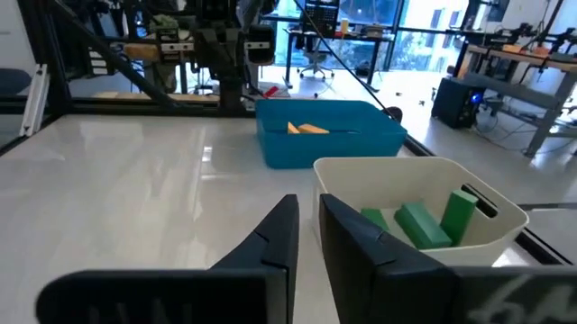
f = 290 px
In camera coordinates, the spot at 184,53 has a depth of 0.45 m.
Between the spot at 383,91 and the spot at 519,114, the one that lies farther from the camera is the spot at 383,91.
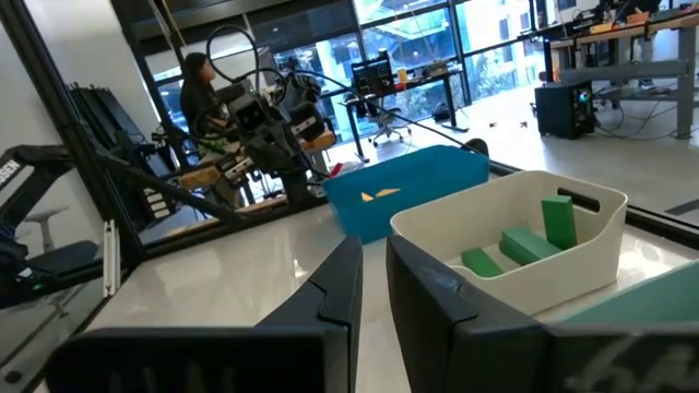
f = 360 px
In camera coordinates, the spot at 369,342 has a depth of 0.34 m.
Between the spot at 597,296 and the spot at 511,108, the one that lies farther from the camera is the spot at 511,108.
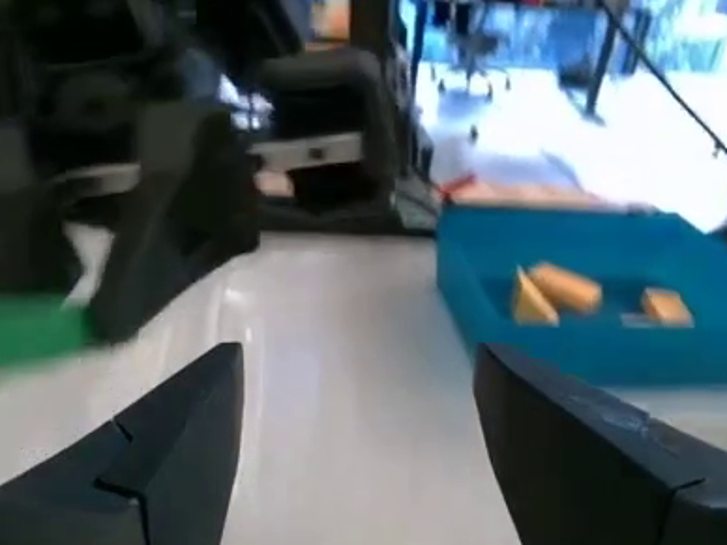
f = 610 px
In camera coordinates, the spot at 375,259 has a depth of 0.60 m.
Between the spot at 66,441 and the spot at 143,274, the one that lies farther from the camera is the spot at 66,441.
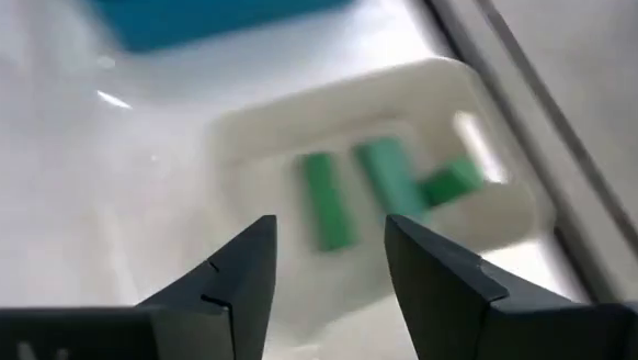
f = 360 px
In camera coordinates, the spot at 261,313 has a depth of 0.08 m.
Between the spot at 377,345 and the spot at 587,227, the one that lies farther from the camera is the spot at 587,227.
